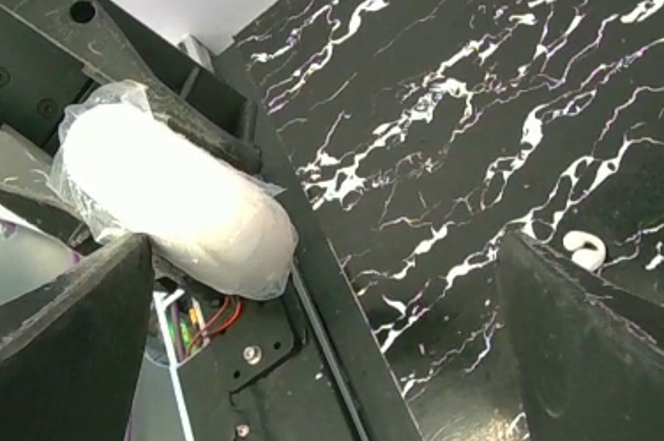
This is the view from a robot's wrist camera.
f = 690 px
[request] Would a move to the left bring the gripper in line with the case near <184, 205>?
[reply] yes
